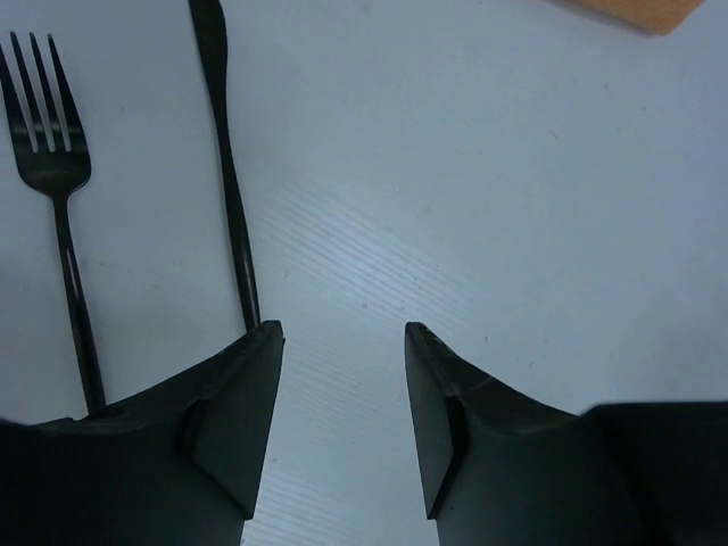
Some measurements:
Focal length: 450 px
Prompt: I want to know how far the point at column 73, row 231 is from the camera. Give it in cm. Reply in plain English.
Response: Relative to the camera, the point at column 73, row 231 sits at a depth of 19.0 cm.

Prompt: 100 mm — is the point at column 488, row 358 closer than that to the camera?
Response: no

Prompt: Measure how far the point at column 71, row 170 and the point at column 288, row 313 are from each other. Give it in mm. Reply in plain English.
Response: The point at column 71, row 170 and the point at column 288, row 313 are 114 mm apart.

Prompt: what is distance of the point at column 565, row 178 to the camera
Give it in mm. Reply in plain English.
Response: From the viewpoint of this photo, the point at column 565, row 178 is 293 mm away.

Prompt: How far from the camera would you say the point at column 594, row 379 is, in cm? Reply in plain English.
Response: The range from the camera to the point at column 594, row 379 is 31.6 cm.

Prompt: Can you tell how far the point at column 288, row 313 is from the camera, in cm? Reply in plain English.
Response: The point at column 288, row 313 lies at roughly 22.9 cm from the camera.

